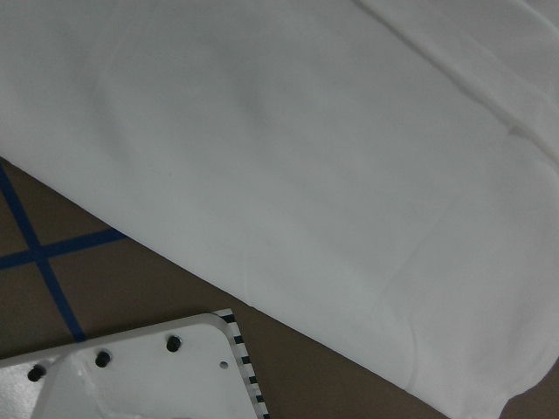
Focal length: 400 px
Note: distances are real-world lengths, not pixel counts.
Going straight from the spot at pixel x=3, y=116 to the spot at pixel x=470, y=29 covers 31.0 cm.
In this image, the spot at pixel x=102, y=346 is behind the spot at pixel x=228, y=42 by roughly 6.6 cm.
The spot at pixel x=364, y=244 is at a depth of 28.8 cm.
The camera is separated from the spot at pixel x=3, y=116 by 27.2 cm.
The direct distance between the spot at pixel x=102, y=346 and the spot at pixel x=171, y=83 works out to 21.4 cm.
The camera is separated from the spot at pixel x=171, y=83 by 26.6 cm.
